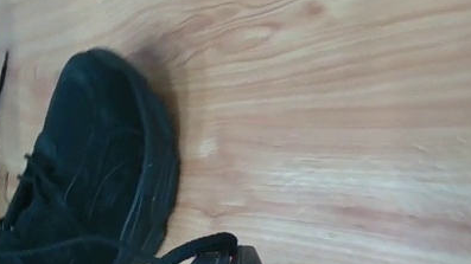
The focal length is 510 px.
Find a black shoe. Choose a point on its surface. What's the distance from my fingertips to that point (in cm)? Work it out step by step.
Where the fingertips would meet: pixel (232, 251), depth ≈ 14.9 cm
Black shoe: pixel (77, 229), depth ≈ 35.6 cm
Ahead = object depth − fingertip depth = 35.6 − 14.9 = 20.7 cm
Right of the fingertips ≈ -11.6 cm
Down from the fingertips ≈ 0.9 cm
Total distance = √(ahead² + right² + down²) = √(20.7² + (-11.6)² + 0.9²) = 23.7 cm
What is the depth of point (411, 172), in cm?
25.1
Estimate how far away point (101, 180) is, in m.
0.34
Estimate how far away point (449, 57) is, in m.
0.23
